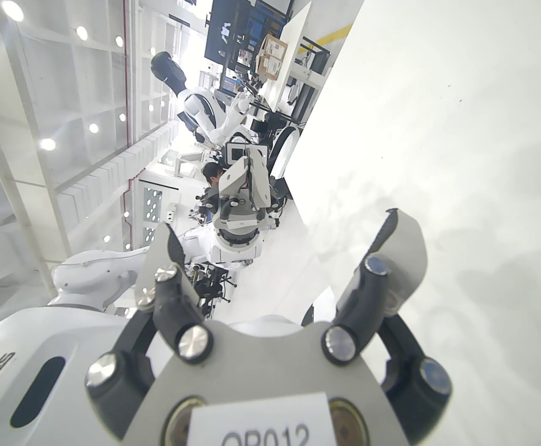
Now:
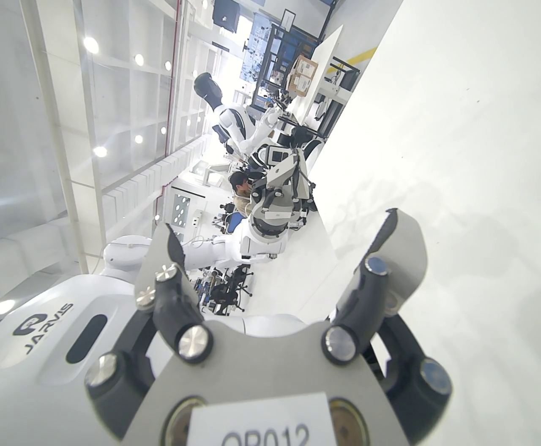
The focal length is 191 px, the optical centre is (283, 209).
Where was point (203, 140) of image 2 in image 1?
[169, 127]
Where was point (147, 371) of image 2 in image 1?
on the gripper
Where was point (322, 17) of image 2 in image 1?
out of view
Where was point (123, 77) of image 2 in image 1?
[65, 56]
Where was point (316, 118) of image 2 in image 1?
[289, 102]
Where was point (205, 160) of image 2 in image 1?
[174, 149]
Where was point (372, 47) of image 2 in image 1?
[343, 26]
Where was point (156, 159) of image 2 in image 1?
[118, 150]
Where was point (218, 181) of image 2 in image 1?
[191, 171]
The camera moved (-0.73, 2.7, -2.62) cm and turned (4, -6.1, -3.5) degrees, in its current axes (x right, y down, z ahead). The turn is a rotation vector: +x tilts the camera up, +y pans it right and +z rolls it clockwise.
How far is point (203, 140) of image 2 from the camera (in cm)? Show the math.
In image 1: (169, 127)
Lens distortion: small
Without the rotation = (169, 127) rotated by (-4, 6.1, 3.5) degrees = (202, 141)
Shift in x = 202 - 203 = -1 px, too small to triangulate
Depth by eye ≈ 503.8 cm
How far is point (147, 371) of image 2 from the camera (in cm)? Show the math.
In image 1: it moves with the camera, so can't triangulate
Depth by eye ≈ 6.9 cm
